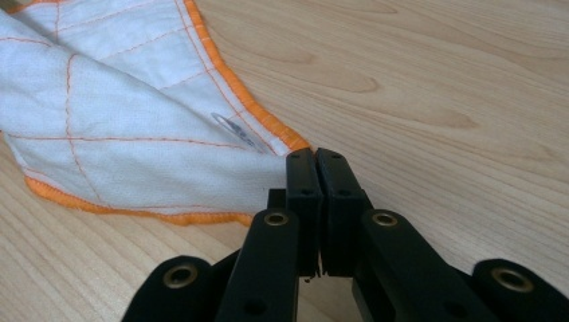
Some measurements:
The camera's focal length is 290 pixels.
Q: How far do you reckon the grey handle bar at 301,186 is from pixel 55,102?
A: I can't spot any grey handle bar.
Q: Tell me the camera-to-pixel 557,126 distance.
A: Somewhere near 13.7 cm.
